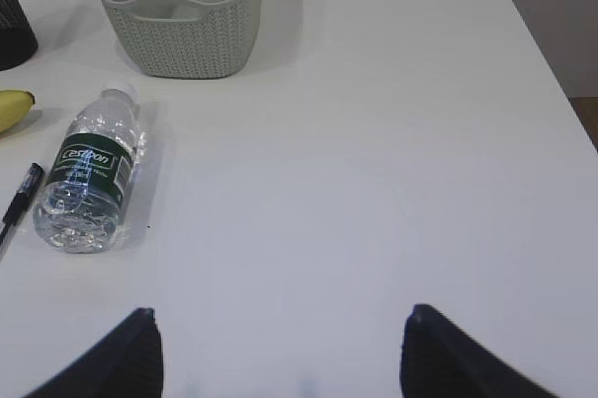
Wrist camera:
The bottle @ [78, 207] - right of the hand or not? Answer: no
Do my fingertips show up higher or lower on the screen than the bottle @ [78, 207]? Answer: In the picture, the fingertips appear lower than the bottle @ [78, 207].
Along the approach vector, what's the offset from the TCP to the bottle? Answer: Looks like 23.9 cm.
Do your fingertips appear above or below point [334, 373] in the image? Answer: In the image, the fingertips are above point [334, 373].
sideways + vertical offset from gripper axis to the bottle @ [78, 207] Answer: Shift 14.5 cm to the left and 7.0 cm down.
